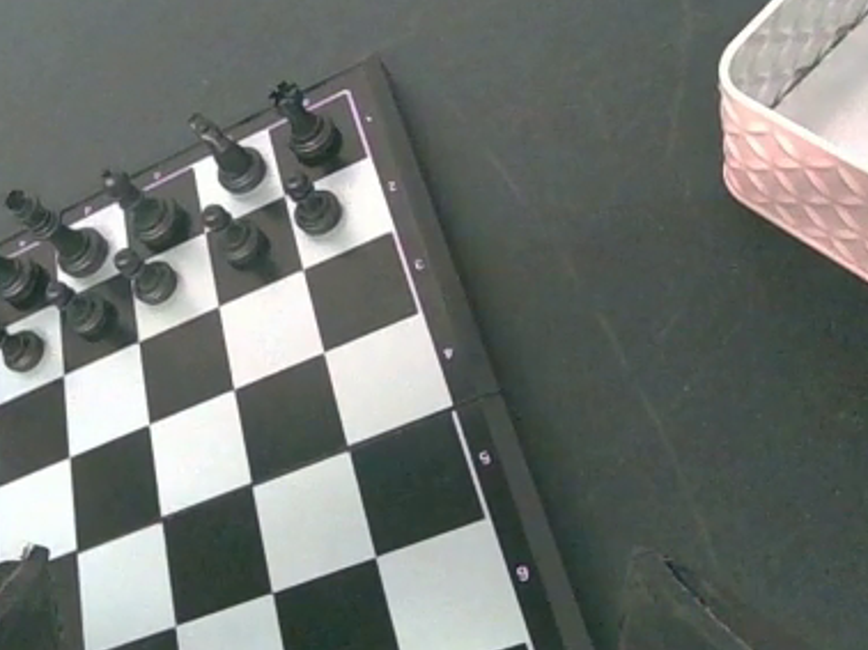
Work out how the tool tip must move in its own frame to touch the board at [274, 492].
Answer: 1.7 centimetres left, then 9.4 centimetres down, then 13.8 centimetres forward
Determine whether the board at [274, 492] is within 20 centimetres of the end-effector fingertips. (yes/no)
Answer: yes
